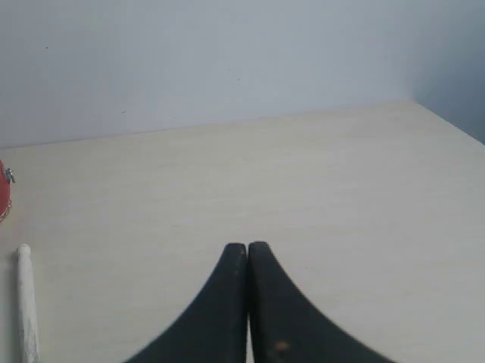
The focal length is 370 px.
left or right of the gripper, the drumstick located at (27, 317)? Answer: Left, no doubt.
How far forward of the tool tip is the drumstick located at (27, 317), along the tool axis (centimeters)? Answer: Estimated 17.2 centimeters.
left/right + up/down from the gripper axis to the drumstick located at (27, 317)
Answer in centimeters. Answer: The gripper should go 19.2 centimeters left and 17.3 centimeters down.
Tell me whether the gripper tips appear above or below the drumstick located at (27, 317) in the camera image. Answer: The gripper tips appear above the drumstick located at (27, 317) in the camera image.
